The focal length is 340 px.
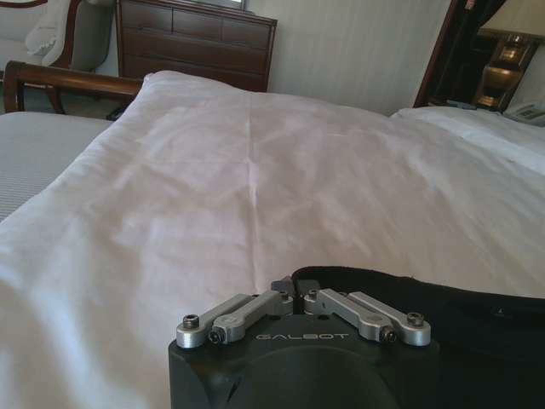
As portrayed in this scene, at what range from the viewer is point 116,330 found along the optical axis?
0.872 ft

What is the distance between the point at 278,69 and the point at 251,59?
1.847ft

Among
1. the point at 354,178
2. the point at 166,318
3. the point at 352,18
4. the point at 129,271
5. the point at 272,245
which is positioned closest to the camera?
the point at 166,318

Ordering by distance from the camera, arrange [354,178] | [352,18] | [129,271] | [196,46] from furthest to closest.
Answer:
1. [352,18]
2. [196,46]
3. [354,178]
4. [129,271]

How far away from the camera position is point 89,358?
0.241 meters

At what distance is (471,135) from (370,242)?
3.029 ft

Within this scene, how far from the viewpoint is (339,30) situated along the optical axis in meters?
2.943

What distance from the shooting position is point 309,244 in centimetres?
40.9

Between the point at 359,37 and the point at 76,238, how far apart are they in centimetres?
321.7

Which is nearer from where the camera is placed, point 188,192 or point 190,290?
point 190,290

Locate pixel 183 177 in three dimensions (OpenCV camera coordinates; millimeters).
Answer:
(-142, -48, 526)

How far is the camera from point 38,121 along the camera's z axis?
107.1cm

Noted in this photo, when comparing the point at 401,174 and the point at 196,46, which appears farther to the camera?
the point at 196,46

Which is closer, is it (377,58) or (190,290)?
(190,290)

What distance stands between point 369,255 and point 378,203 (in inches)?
6.31

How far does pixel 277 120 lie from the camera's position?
0.869 metres

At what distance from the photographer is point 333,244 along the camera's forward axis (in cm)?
42.5

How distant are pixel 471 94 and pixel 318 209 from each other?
3.311 m

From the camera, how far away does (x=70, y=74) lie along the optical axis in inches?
46.96

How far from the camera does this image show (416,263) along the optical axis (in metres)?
0.423

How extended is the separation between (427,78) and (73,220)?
3.420 m

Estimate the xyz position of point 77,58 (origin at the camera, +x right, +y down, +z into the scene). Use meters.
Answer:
(-1.337, -1.023, 2.273)

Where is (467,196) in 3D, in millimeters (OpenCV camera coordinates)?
(369, -23, 638)
